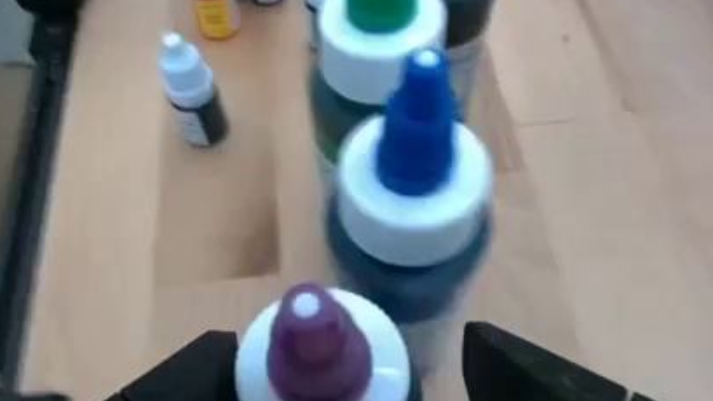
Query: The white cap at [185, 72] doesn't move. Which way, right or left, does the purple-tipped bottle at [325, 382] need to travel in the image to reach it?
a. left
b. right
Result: a.
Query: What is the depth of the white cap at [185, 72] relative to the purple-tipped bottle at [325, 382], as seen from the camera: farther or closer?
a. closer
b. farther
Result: b.
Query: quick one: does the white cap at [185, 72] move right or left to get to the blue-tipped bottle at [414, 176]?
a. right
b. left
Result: a.
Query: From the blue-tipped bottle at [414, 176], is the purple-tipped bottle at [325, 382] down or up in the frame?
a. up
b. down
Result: b.
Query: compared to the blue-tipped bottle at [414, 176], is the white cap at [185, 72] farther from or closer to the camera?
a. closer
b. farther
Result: b.
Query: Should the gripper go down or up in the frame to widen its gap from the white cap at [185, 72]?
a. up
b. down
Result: b.
